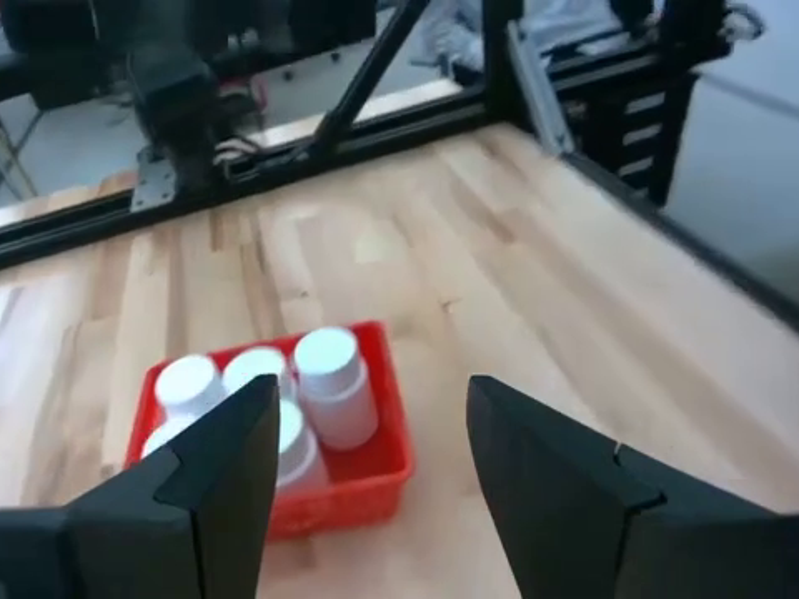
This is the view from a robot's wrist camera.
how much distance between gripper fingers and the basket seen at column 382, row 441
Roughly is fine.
approximately 25 cm
